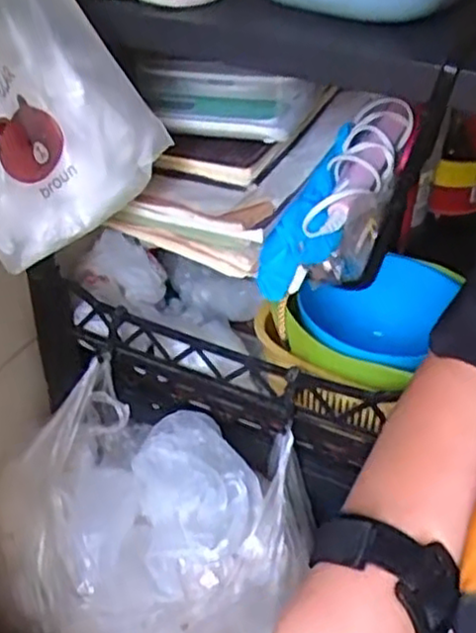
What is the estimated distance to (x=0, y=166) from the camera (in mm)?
393

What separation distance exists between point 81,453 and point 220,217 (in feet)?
1.059

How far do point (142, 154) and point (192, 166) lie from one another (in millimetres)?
78

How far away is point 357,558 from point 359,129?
334 millimetres

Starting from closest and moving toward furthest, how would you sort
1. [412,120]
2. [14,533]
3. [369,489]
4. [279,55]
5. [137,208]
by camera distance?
[369,489] → [279,55] → [137,208] → [412,120] → [14,533]

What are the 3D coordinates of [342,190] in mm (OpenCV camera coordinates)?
(72, -87, 492)

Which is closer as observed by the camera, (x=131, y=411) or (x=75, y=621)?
(x=75, y=621)

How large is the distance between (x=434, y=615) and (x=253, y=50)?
31.7 centimetres

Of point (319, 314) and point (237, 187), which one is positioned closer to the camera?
point (237, 187)

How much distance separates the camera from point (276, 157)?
544 mm

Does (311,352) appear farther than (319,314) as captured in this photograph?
No

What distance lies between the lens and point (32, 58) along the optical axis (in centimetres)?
41.6

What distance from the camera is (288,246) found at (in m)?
0.482

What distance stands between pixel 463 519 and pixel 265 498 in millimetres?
258

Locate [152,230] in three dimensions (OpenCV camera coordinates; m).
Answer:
(-0.059, -0.059, 0.487)

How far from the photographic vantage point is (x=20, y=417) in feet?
2.398

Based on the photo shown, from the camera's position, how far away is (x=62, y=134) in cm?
42.3

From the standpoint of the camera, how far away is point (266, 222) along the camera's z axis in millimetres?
470

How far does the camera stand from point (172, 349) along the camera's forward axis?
65.4 centimetres

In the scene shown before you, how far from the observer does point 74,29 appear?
1.320 ft

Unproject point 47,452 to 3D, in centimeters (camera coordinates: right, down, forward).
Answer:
(-17.1, 12.3, 64.2)

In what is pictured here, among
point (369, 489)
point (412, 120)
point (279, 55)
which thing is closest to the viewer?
point (369, 489)

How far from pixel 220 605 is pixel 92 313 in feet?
0.892
